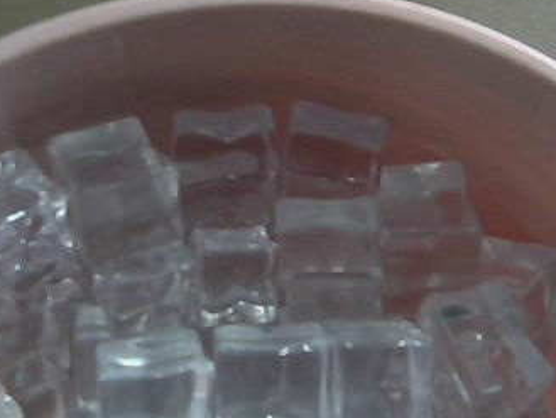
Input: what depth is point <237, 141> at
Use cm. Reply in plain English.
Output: 17.8 cm from the camera.
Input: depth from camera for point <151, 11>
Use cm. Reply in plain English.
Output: The camera is 12.0 cm from point <151, 11>.
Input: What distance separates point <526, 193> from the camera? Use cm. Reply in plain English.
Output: Around 17.2 cm.
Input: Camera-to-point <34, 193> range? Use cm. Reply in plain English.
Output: The camera is 16.4 cm from point <34, 193>.
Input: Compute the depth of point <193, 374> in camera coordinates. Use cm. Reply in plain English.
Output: The depth is 16.9 cm.
